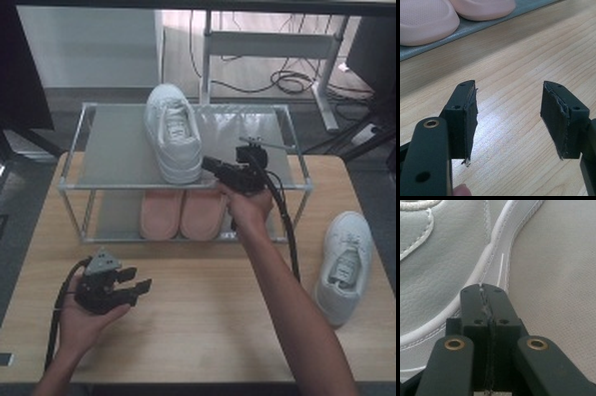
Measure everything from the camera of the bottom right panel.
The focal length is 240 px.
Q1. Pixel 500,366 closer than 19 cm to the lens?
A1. Yes

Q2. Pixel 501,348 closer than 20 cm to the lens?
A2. Yes

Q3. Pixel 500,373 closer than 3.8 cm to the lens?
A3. No

